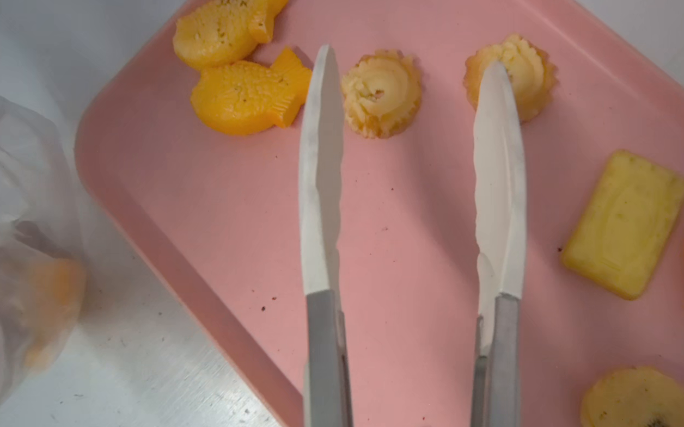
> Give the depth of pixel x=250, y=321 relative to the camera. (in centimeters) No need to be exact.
It's roughly 18cm from the lens.
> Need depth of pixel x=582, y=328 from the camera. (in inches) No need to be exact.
Close to 6in.
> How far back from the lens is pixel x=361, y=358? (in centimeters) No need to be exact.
It's roughly 16cm from the lens.
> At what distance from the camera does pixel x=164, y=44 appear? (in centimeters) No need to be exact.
Looks like 23cm.
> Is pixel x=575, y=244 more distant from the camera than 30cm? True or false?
False
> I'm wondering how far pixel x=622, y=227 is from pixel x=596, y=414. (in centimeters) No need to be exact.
approx 8cm
